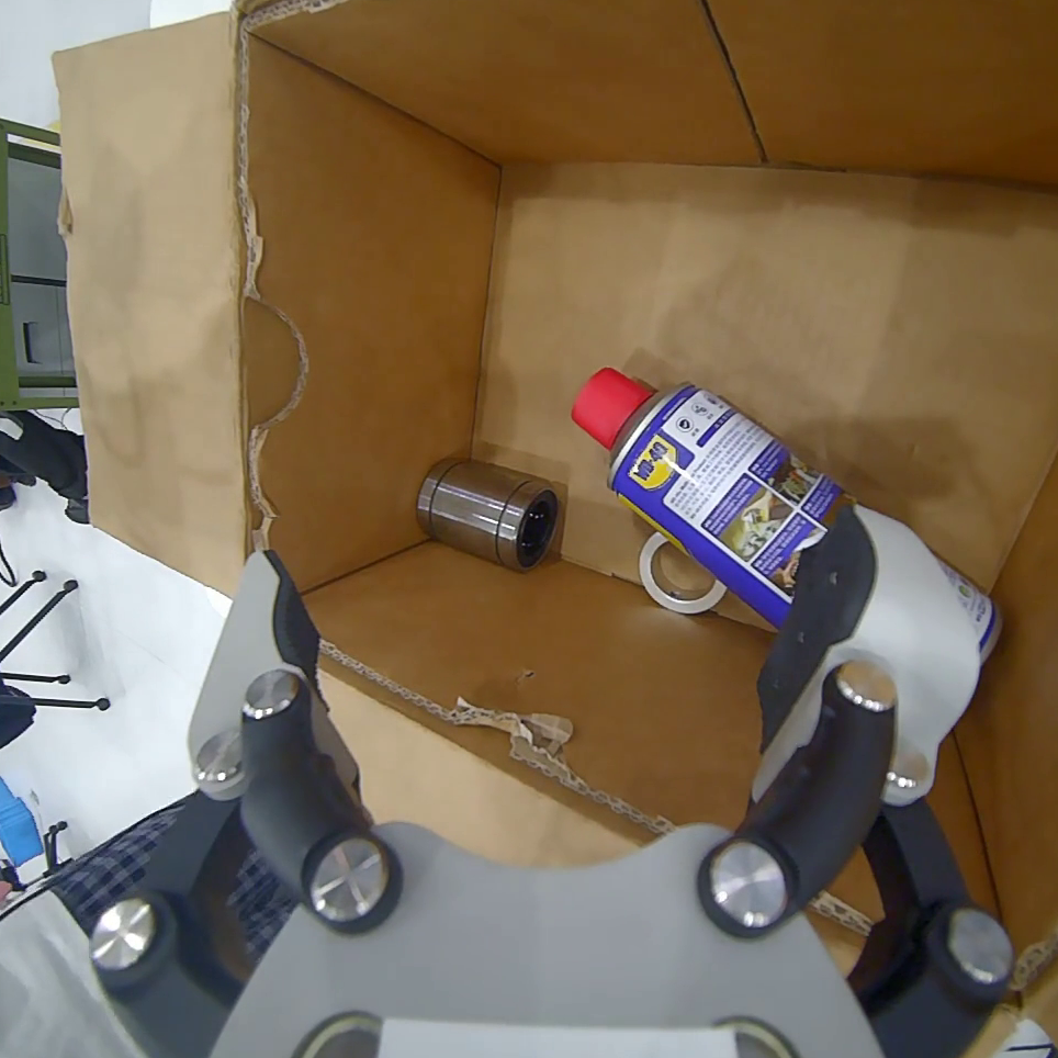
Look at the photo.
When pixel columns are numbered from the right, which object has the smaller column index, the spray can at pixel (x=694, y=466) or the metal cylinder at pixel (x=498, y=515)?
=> the spray can
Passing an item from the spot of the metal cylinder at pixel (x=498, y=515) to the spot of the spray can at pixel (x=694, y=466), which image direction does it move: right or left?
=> right
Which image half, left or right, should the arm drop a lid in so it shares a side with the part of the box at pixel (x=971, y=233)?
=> right
